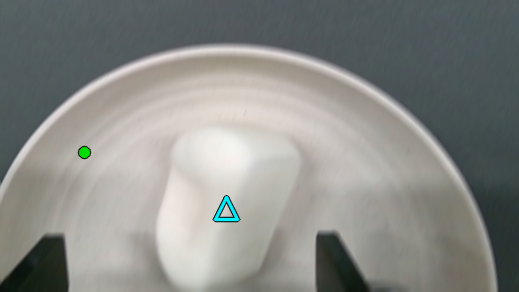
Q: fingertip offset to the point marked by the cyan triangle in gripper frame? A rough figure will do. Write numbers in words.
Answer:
One centimetre right, two centimetres up, one centimetre forward
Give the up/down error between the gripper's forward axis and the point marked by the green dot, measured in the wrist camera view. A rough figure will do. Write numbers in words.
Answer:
Four centimetres up
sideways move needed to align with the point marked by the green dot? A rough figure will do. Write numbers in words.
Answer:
Five centimetres left
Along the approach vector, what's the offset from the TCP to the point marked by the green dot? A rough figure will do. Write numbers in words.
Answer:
Two centimetres
